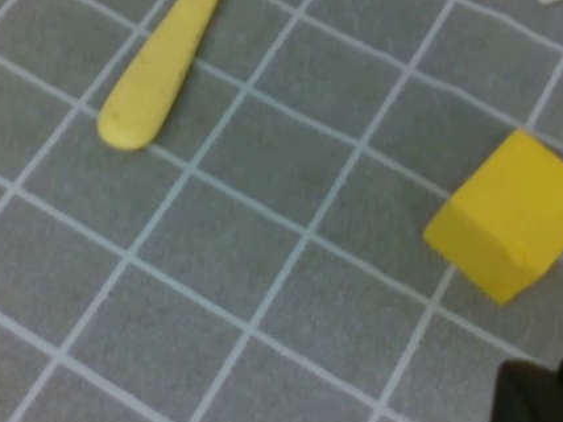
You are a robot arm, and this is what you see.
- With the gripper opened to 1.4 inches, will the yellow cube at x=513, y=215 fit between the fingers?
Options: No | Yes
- No
